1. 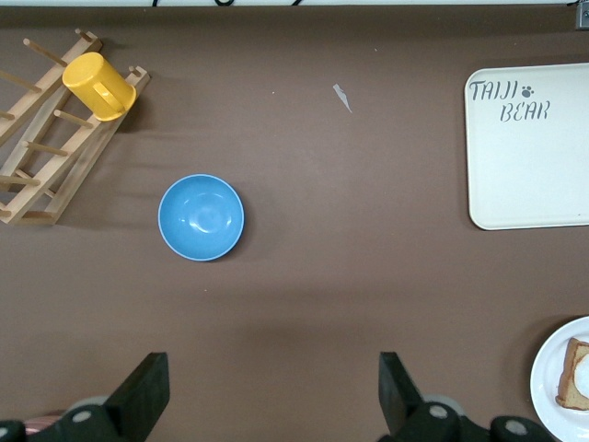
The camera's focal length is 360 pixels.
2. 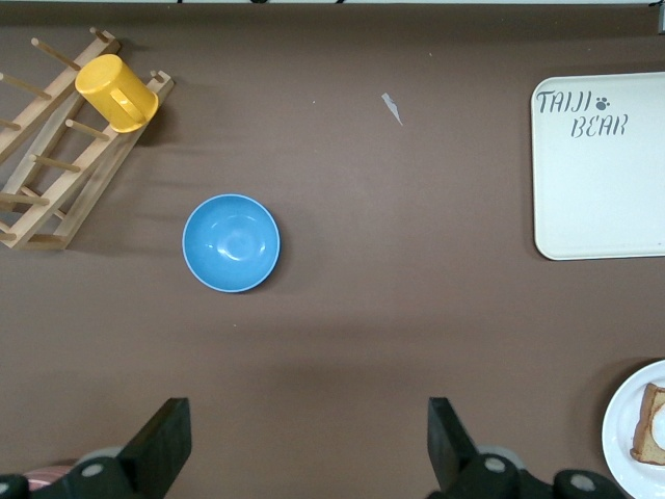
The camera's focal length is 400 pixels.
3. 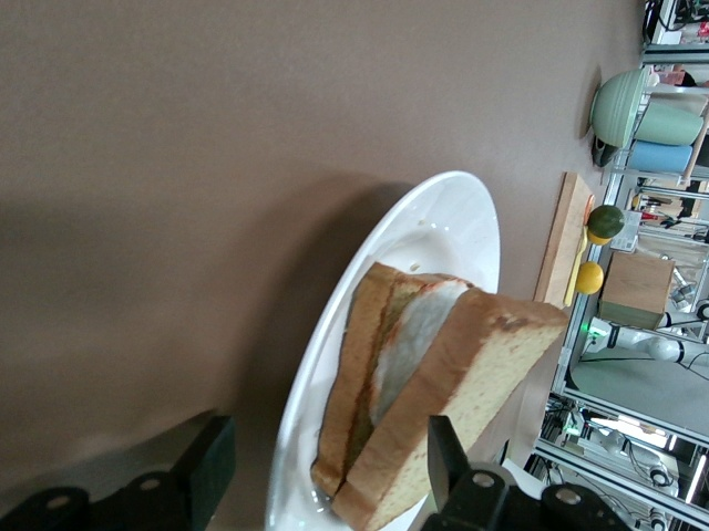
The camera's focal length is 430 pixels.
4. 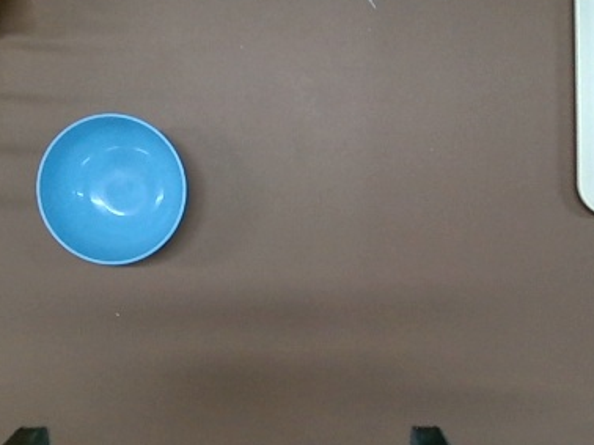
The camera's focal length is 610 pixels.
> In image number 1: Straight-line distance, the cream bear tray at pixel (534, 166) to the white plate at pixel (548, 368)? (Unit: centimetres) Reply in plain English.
The distance separating the cream bear tray at pixel (534, 166) and the white plate at pixel (548, 368) is roughly 32.8 cm.
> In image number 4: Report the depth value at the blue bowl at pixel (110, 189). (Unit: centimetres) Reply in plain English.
The blue bowl at pixel (110, 189) has a depth from the camera of 56.9 cm.
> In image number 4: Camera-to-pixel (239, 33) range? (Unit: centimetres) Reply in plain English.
From where the picture was taken, pixel (239, 33) is about 57.2 cm away.
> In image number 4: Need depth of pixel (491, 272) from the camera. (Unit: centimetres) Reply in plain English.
In camera coordinates, pixel (491, 272) has a depth of 59.2 cm.
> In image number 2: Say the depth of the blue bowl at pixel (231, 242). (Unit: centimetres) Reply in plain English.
The z-distance from the camera to the blue bowl at pixel (231, 242) is 58.5 cm.
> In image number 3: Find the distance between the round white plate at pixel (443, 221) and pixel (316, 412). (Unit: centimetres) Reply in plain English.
The real-world distance between the round white plate at pixel (443, 221) and pixel (316, 412) is approximately 11.3 cm.
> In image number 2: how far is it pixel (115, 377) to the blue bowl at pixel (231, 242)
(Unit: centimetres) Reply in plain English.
Measured point to point, pixel (115, 377) and the blue bowl at pixel (231, 242) are 27.4 cm apart.
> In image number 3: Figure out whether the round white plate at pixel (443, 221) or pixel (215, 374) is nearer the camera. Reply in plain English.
Of pixel (215, 374) and the round white plate at pixel (443, 221), the shallower in depth is pixel (215, 374).
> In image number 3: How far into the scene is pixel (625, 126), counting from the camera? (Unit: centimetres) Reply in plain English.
The depth of pixel (625, 126) is 63.4 cm.
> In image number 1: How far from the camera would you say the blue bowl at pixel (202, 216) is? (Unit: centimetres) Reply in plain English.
The blue bowl at pixel (202, 216) sits 58.7 cm from the camera.
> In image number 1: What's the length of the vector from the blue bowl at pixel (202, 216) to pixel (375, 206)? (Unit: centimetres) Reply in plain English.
The blue bowl at pixel (202, 216) and pixel (375, 206) are 28.7 cm apart.
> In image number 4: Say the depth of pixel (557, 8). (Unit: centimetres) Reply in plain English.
From the look of it, pixel (557, 8) is 57.7 cm from the camera.
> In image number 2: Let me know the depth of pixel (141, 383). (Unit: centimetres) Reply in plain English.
Relative to the camera, pixel (141, 383) sits at a depth of 60.4 cm.
